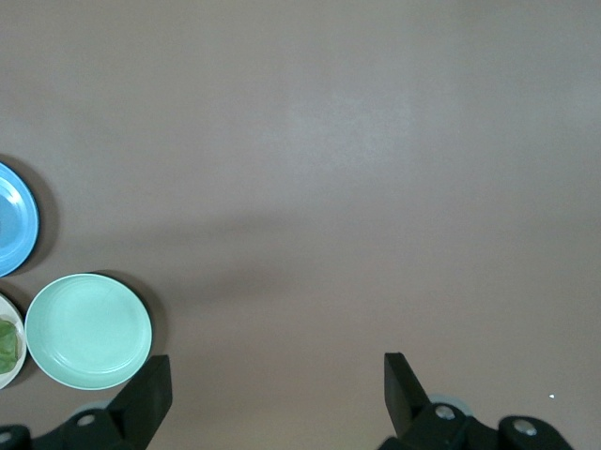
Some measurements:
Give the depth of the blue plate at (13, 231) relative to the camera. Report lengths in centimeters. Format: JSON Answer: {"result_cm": 56.3}
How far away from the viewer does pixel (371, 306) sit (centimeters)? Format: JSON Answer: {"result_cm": 62.2}
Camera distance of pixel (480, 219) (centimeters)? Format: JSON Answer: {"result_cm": 60.7}
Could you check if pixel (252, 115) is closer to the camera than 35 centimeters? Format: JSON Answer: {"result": false}
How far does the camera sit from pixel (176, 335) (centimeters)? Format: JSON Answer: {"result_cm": 61.4}
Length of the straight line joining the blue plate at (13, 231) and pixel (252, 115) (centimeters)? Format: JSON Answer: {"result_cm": 41.5}
